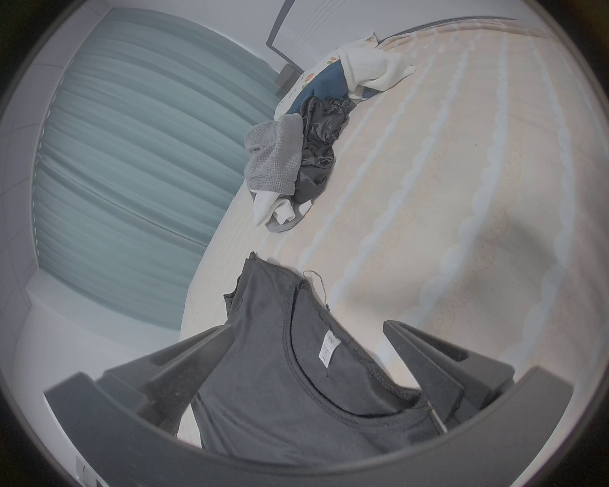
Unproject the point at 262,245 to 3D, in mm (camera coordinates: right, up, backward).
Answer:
(-92, -4, -359)

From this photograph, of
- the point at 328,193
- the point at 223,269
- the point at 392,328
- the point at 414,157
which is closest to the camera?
the point at 392,328

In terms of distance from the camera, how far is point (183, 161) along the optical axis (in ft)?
3.593

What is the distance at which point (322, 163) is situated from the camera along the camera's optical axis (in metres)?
0.266

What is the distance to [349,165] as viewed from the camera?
0.790 feet

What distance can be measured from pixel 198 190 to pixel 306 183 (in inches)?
56.18

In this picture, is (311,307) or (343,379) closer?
(343,379)

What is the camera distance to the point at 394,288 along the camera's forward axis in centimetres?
12.7

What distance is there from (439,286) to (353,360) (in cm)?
9.3

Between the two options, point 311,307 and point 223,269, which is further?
point 223,269

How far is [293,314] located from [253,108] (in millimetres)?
1600

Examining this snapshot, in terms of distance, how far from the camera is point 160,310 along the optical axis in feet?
5.366

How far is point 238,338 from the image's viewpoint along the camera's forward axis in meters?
0.264

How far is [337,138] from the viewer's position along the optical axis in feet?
0.992

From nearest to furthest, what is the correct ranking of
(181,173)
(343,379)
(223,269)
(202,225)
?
(343,379) → (223,269) → (181,173) → (202,225)

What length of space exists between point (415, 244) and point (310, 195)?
0.180 metres

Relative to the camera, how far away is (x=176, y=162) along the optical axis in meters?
1.074

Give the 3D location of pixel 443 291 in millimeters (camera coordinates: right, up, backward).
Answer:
(103, -35, -96)

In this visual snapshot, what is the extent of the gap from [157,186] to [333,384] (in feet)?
5.721

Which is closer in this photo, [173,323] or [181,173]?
[181,173]

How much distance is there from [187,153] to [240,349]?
151.1 cm

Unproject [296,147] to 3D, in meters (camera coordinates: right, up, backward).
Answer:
(-0.014, 0.165, -0.259)

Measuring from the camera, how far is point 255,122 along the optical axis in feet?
3.885
